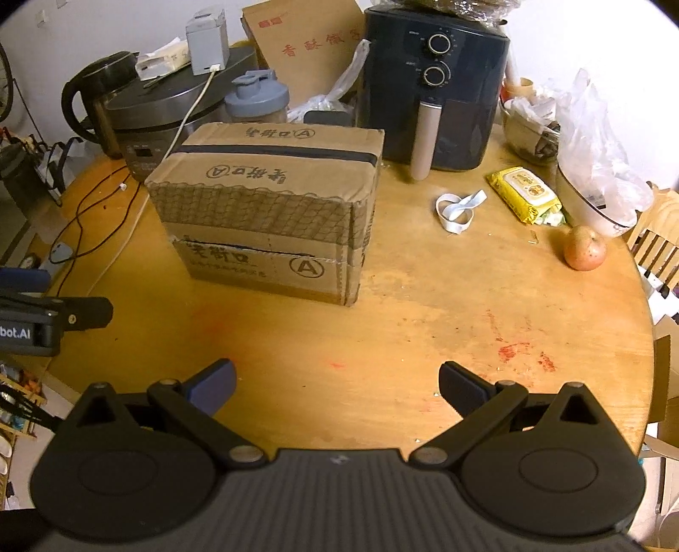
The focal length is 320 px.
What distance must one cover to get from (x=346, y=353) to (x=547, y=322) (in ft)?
0.936

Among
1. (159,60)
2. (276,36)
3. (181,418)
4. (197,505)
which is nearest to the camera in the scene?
(197,505)

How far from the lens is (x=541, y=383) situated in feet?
1.056

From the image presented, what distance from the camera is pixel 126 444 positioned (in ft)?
0.164

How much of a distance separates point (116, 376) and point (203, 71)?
46.1 cm

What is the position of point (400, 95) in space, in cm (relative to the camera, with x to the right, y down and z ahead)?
(10.1, -30.9, 43.6)

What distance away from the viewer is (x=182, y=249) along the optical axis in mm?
354

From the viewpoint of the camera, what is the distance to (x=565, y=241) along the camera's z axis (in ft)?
1.372

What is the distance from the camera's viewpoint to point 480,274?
0.412 meters

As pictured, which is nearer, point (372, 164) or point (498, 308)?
point (372, 164)

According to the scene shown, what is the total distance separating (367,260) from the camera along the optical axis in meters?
0.425

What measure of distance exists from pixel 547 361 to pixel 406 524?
402mm

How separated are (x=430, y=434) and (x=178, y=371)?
29.4 cm

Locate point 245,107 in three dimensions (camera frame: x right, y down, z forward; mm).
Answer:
(-123, -237, 356)

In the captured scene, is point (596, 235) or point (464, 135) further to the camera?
point (464, 135)

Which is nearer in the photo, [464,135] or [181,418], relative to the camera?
[181,418]

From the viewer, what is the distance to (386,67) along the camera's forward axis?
1.335 feet

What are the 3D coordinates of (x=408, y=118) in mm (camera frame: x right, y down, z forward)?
(118, -282, 466)

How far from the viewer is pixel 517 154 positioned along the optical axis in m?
0.613

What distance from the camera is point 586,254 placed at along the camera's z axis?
14.60 inches

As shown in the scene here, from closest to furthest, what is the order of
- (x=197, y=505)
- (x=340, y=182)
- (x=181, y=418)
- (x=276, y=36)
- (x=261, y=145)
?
(x=197, y=505) → (x=181, y=418) → (x=340, y=182) → (x=261, y=145) → (x=276, y=36)

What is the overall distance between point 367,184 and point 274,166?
0.089 m

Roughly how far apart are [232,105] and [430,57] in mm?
296
